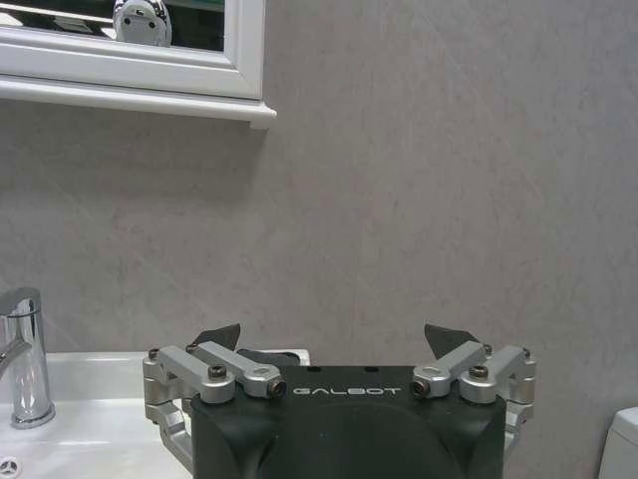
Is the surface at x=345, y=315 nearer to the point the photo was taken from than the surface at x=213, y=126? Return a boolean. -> False
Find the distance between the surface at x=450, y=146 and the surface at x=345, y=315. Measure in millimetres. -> Around 339 mm.
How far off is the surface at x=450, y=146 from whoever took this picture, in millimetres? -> Around 646 mm.
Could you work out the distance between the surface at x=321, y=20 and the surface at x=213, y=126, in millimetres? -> Around 226 mm.
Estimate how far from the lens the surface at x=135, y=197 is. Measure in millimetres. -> Around 573 mm.
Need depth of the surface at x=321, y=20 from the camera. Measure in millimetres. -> Around 573 mm.
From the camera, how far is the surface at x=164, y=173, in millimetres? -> Around 574 mm.
